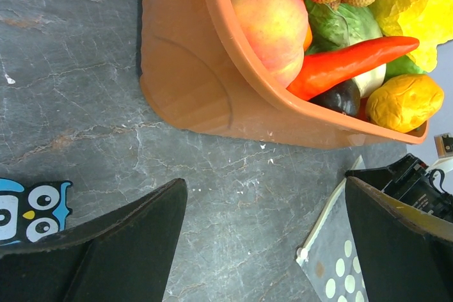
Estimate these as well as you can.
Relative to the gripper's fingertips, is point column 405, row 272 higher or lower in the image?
lower

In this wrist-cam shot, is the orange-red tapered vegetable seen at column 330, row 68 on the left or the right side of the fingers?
right

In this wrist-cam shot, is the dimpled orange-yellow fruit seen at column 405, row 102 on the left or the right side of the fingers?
right

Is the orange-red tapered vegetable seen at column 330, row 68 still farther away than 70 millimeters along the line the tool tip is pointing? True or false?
true

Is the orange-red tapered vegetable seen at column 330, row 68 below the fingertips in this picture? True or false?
false

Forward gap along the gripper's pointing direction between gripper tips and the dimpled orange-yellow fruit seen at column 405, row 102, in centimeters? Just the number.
14.3

